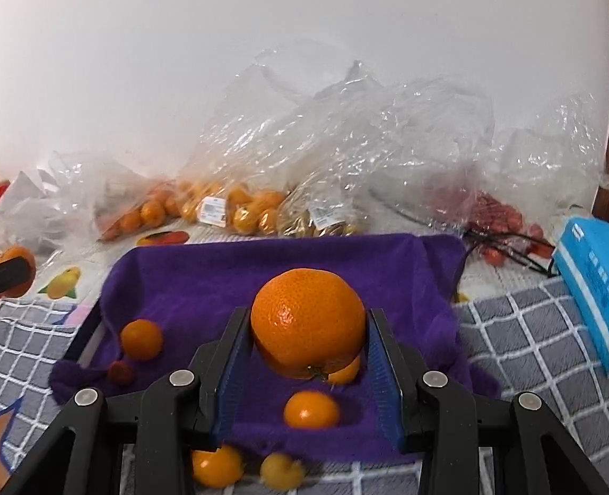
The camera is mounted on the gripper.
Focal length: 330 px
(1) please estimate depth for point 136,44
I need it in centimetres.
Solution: Looks like 39.7 centimetres.
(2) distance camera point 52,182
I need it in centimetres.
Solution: Somewhere near 34.4 centimetres.
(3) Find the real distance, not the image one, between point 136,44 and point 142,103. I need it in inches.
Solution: It comes to 4.0 inches.
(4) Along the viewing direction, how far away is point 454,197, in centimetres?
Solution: Its depth is about 31.7 centimetres.
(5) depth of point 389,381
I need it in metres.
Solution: Point 389,381 sits about 0.081 metres away.
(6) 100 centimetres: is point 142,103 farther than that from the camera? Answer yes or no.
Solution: No.
